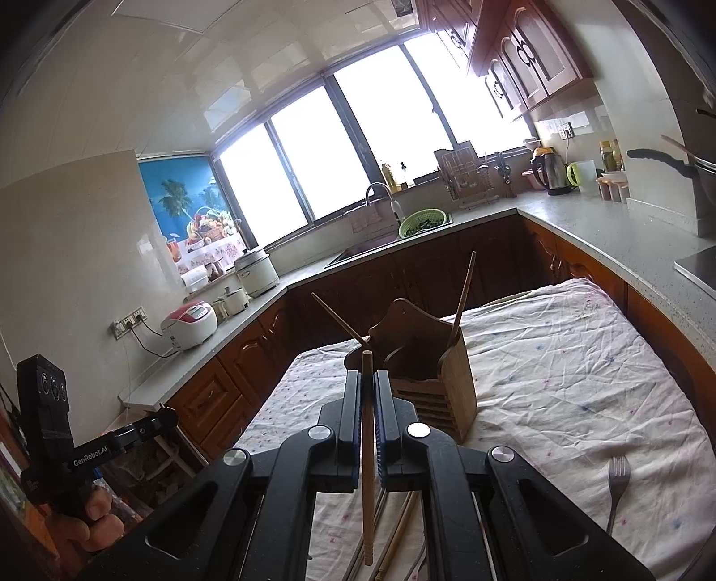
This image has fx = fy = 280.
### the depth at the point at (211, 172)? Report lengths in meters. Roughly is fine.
The depth is 2.12 meters.

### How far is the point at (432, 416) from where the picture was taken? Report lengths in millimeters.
Somewhere near 318 millimeters.

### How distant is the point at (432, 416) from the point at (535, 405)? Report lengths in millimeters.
Looks like 147 millimeters.

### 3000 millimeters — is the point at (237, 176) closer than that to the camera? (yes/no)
Yes

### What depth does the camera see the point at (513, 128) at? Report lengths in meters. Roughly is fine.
Estimated at 1.48 meters.

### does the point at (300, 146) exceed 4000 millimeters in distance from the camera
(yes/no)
No

